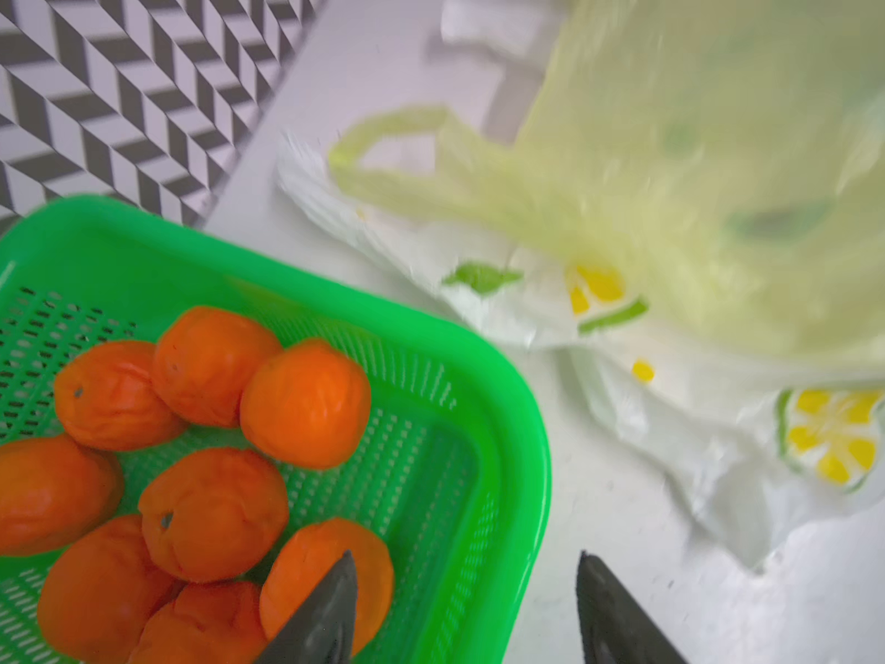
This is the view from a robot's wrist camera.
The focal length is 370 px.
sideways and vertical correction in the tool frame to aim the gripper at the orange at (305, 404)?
left by 7.3 cm; down by 2.4 cm
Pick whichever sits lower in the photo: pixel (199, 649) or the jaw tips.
pixel (199, 649)
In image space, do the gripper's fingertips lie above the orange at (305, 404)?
no
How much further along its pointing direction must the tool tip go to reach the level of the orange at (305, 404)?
10.0 cm
